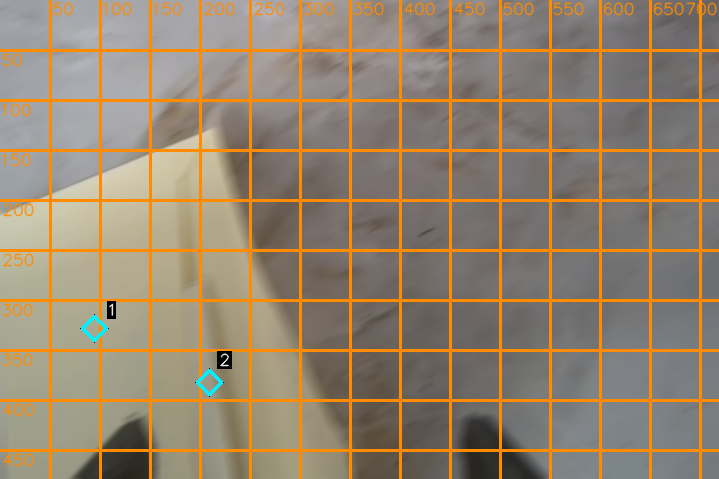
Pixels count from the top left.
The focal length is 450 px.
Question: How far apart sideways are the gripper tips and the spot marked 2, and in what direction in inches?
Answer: left by 1.3

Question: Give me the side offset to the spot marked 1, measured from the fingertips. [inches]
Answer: left by 3.2

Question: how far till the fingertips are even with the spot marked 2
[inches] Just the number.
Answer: 1.9

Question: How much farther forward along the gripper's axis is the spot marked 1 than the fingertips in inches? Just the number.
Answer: 2.8

